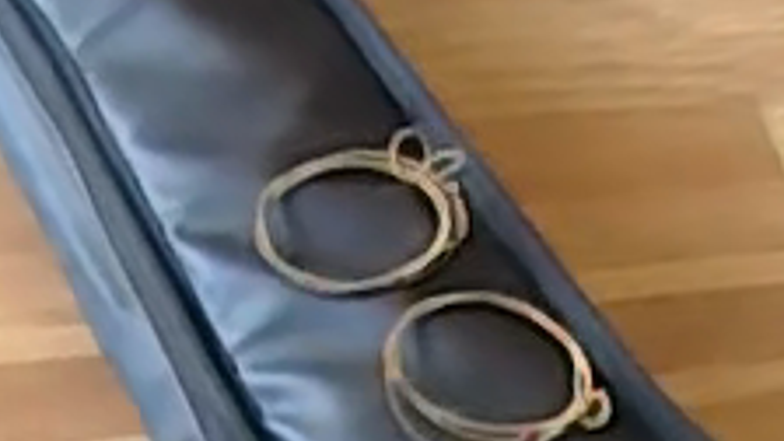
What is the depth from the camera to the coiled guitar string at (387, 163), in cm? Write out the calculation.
Edges: (252, 233), (465, 161)
Real span across the line of sight: about 7.0 cm
Apparent span = sqrt((465 - 252)^2 + (233 - 161)^2) = 225 px
Focal length: about 2050 px
Depth = focal length * real span / apparent span = 2050 * 7.0 / 225 = 63.8 cm
